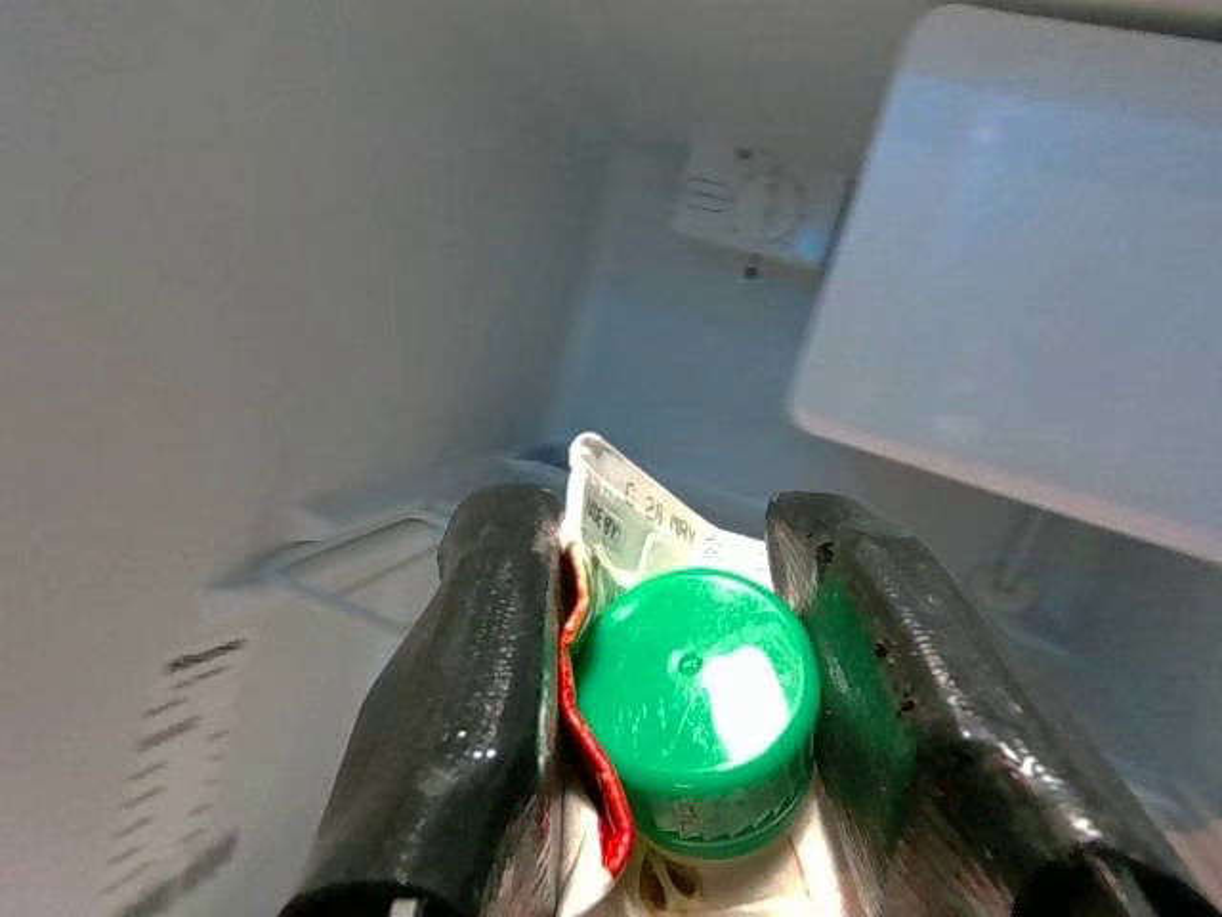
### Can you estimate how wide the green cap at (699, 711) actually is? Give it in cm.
2.3

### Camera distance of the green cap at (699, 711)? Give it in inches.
3.0

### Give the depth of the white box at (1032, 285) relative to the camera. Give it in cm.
17.2

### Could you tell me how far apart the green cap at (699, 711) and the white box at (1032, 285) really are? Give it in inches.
5.7

